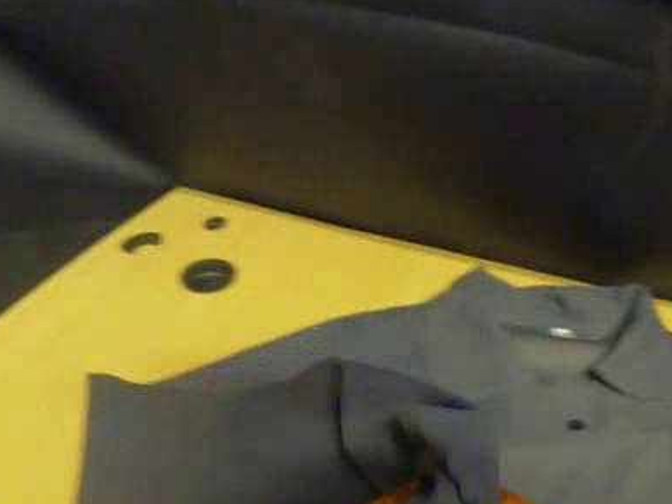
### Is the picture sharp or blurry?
Somewhat blurry

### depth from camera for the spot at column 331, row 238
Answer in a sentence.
From the lens, the spot at column 331, row 238 is about 57.2 centimeters away.

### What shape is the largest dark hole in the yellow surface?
It is round, appearing as an oval from this angle.

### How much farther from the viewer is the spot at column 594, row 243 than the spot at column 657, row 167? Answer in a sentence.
The distance from the camera to the spot at column 594, row 243 exceeds that to the spot at column 657, row 167 by 8.3 centimeters.

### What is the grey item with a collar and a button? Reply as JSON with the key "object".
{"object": "shirt"}

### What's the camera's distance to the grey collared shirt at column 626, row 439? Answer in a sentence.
Measured from the camera, the grey collared shirt at column 626, row 439 is 32.3 centimeters away.

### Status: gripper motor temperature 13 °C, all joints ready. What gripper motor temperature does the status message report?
The reported gripper motor temperature is 13 °C.

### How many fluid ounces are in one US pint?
16 fluid ounces

